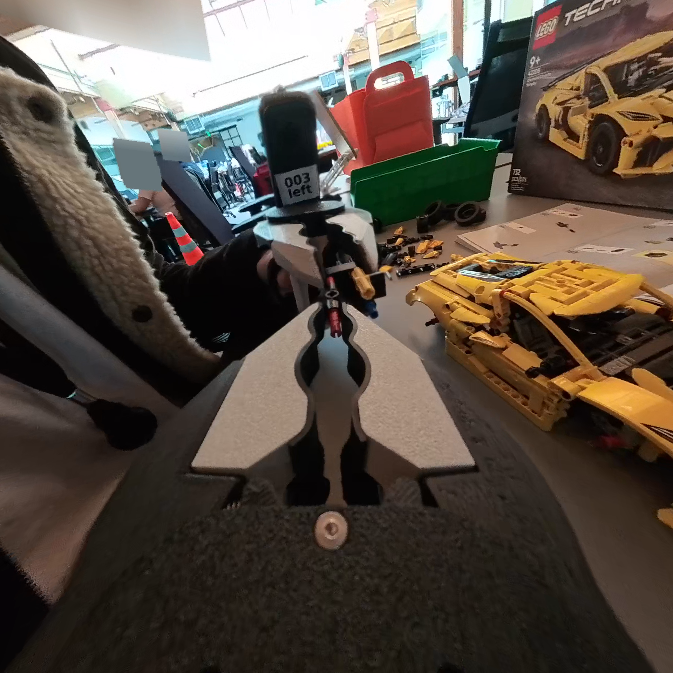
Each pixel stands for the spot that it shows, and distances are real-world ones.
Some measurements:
Straight-line distance, the spot at pixel <646, 522> to the spot at pixel <530, 241>: 35.5 centimetres.
In camera coordinates, the spot at pixel <585, 331> has a depth of 19.6 centimetres.
The distance from the camera to the spot at pixel <646, 522> is 14.0 centimetres.
The spot at pixel <629, 618> lies at roughly 11.7 centimetres from the camera.
From where the picture was taken, the spot at pixel <3, 245> is about 17.8 centimetres away.
